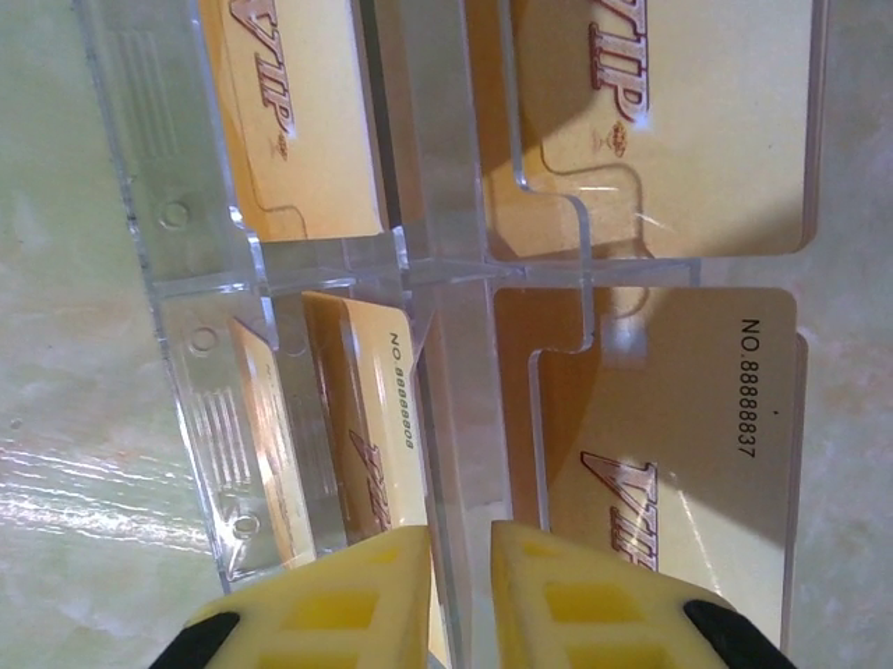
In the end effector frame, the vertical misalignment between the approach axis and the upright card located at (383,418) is 0.5 cm up.
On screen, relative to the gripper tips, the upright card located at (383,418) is higher.
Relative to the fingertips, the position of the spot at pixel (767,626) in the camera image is lower.
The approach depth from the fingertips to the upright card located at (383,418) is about 3.3 cm.
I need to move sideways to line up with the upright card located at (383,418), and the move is 1.7 cm left.
